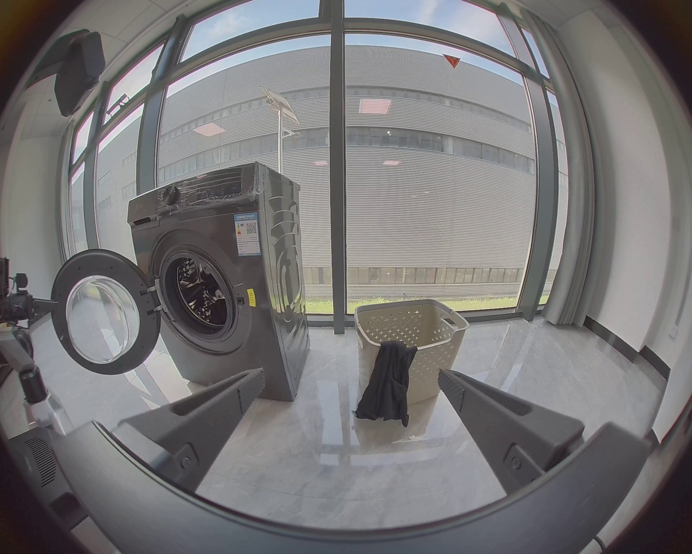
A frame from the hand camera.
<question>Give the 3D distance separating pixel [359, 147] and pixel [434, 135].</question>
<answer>Best guess: 45.2 cm.</answer>
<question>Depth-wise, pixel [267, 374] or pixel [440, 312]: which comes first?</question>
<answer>It looks like pixel [267, 374] is nearer.</answer>
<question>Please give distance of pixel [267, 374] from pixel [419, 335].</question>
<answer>Somewhere around 66.6 cm.</answer>
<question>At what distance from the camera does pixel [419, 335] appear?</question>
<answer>Somewhere near 81.9 cm.</answer>
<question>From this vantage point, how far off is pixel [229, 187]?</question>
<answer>It's 40.2 cm away.</answer>
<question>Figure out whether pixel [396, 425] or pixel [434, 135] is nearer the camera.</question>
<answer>Closer: pixel [396, 425]</answer>
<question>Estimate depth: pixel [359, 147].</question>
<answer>Maybe 90.6 cm.</answer>
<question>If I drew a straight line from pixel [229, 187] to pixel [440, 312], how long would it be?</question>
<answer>Roughly 86.3 cm.</answer>
